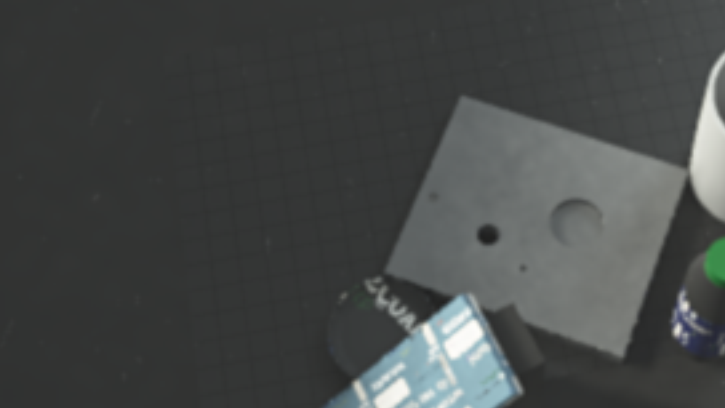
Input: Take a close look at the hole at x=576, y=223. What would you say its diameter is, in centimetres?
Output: 4.0
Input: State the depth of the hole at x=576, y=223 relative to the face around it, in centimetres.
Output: 0.7
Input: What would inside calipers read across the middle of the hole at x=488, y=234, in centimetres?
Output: 1.7
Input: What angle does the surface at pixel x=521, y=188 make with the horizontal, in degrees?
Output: 0
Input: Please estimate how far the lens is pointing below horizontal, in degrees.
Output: 65
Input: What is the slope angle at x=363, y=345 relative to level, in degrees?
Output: 0
